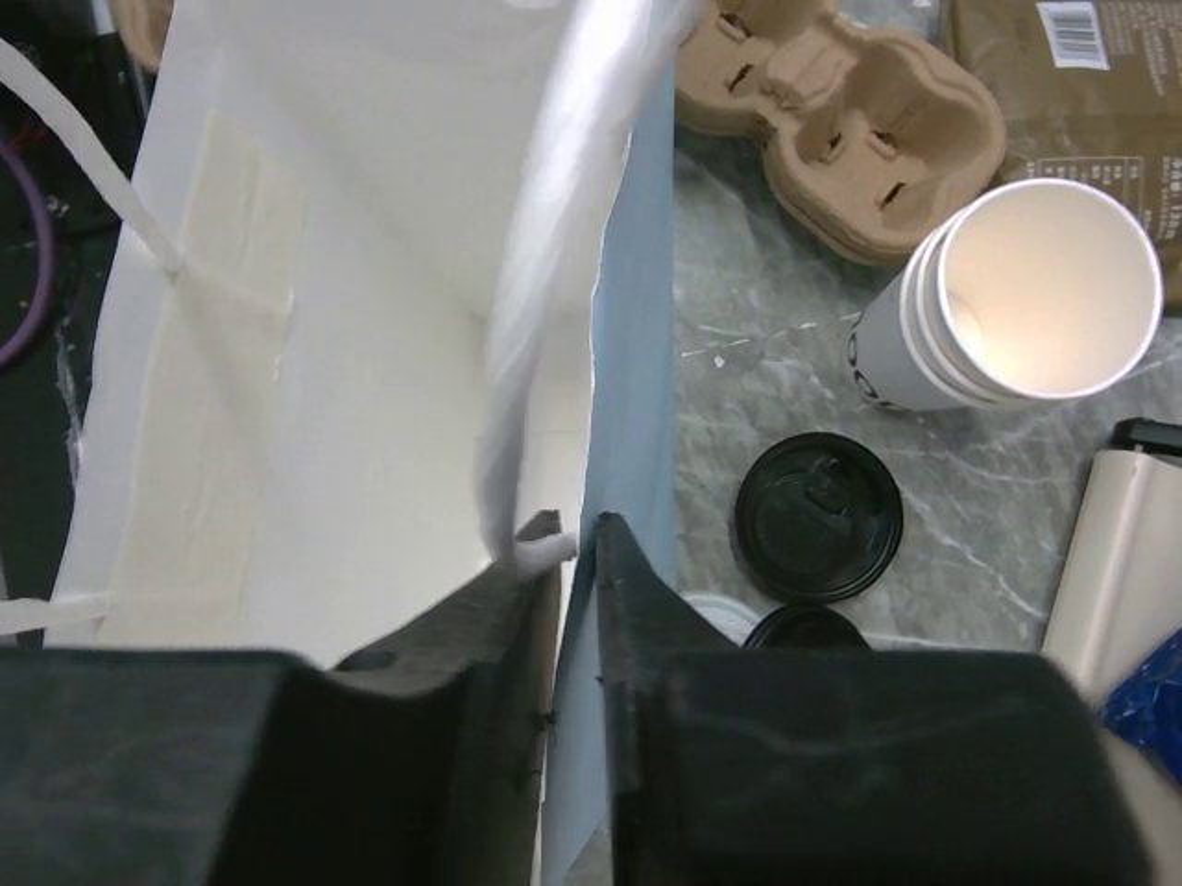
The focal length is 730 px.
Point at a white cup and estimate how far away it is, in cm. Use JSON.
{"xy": [1027, 303], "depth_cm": 31.0}
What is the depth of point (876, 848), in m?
0.03
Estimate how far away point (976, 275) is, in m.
0.32
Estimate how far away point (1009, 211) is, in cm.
28.8
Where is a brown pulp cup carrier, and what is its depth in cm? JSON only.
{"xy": [880, 137], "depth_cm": 40.9}
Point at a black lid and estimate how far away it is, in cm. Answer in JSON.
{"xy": [819, 508], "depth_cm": 40.6}
